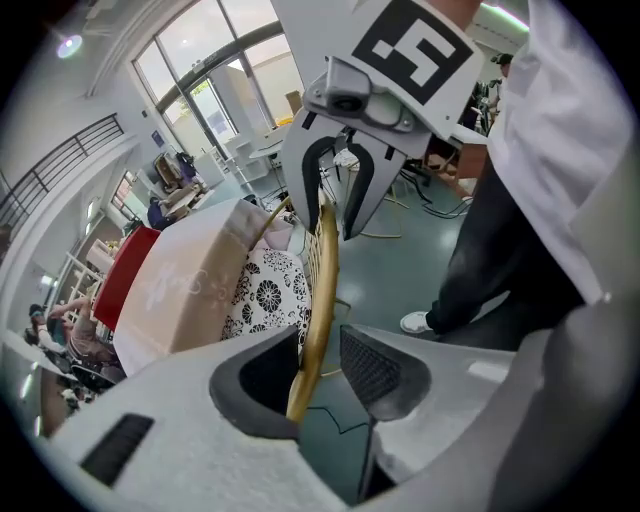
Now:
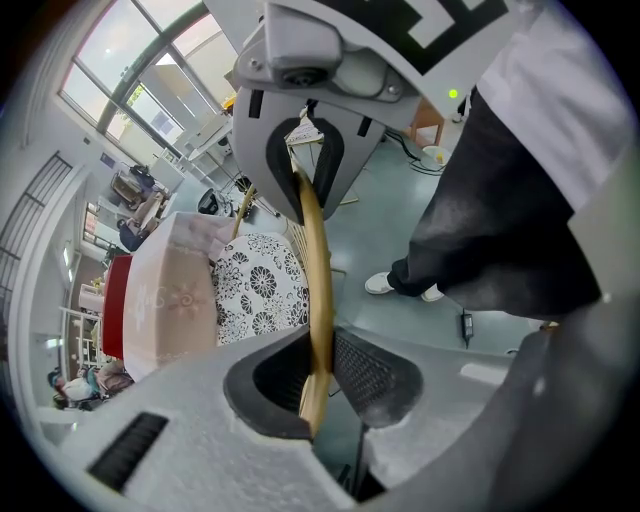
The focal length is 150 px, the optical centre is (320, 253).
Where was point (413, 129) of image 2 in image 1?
[455, 179]
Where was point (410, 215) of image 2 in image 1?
[448, 260]
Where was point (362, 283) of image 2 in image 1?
[397, 320]
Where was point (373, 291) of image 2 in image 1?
[408, 329]
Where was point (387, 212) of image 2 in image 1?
[427, 253]
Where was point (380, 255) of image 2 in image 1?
[417, 294]
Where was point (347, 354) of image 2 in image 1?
on the gripper
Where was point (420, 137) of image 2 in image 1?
[460, 187]
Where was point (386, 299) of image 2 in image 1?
[418, 340]
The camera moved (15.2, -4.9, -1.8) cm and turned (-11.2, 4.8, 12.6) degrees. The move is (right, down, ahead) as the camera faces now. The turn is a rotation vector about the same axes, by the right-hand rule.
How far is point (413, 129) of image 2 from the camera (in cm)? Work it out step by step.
In image 1: (455, 179)
Lens distortion: too large to triangulate
Depth ~ 97.7 cm
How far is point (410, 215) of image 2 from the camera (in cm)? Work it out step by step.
In image 1: (448, 260)
Lens distortion: too large to triangulate
Depth ~ 82.6 cm
